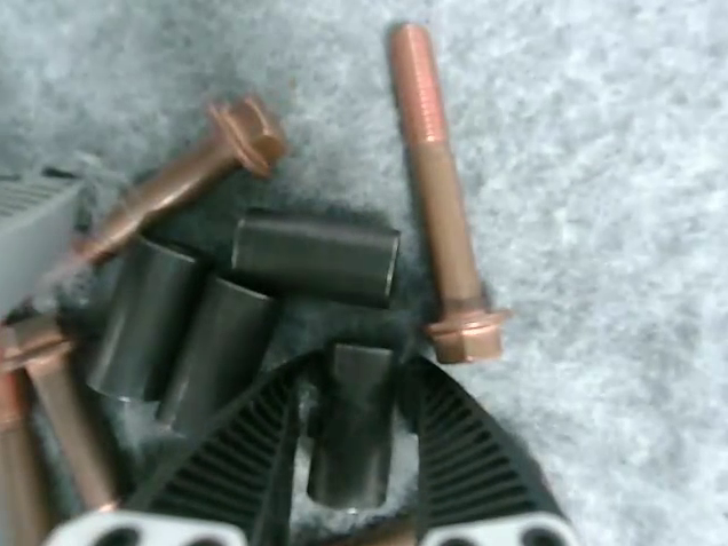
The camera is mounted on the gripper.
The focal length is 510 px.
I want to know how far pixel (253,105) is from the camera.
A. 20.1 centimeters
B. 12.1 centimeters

B

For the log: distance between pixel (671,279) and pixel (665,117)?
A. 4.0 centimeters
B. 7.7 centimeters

A

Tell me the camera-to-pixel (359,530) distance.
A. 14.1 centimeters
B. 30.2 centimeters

A

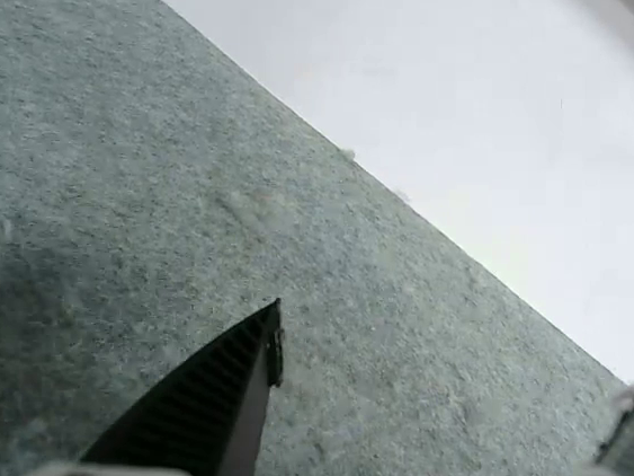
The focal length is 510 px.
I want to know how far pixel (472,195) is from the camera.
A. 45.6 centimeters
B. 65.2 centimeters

A

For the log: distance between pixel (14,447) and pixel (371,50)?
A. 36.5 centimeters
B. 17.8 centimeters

A

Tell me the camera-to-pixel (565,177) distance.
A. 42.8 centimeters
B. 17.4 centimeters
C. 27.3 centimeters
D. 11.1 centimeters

A

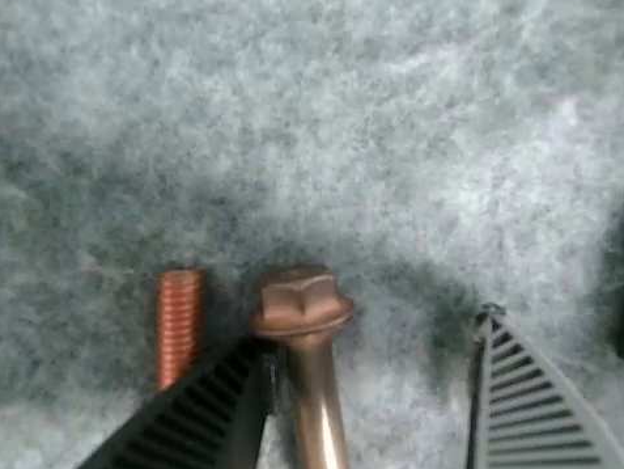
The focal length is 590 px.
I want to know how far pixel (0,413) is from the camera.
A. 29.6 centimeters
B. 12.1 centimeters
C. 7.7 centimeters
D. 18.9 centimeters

B

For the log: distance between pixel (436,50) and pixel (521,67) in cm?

1.9 centimeters.

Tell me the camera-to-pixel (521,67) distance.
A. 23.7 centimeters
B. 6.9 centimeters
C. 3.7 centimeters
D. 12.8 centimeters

D

